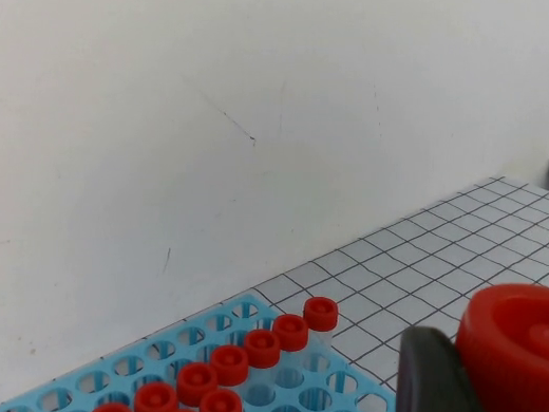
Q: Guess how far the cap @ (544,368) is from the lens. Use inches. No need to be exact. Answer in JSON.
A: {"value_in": 4}
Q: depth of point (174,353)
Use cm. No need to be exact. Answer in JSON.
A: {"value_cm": 56}
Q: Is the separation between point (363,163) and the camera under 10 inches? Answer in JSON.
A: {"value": false}
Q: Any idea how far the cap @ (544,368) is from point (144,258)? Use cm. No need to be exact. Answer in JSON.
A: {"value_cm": 56}
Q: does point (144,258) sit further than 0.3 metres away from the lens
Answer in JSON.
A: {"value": true}
